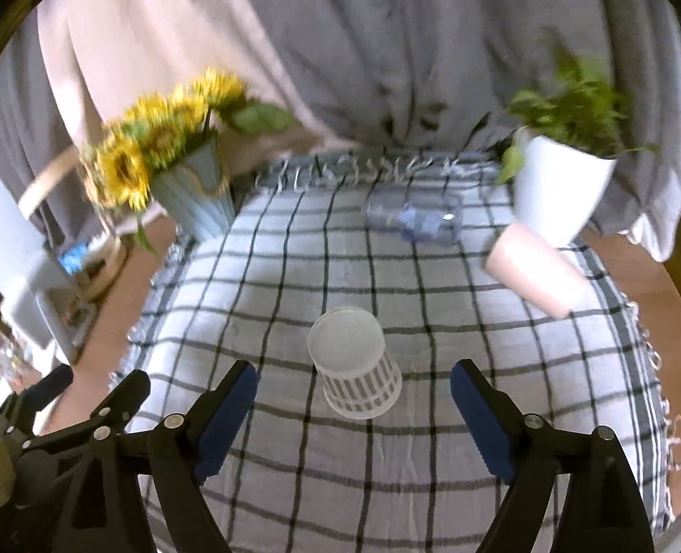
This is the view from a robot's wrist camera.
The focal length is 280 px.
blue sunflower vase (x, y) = 195,200
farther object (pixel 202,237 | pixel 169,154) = pixel 202,237
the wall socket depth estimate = not in view
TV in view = false
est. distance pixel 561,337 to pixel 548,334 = 1.8 cm
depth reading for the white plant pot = 25.6 cm
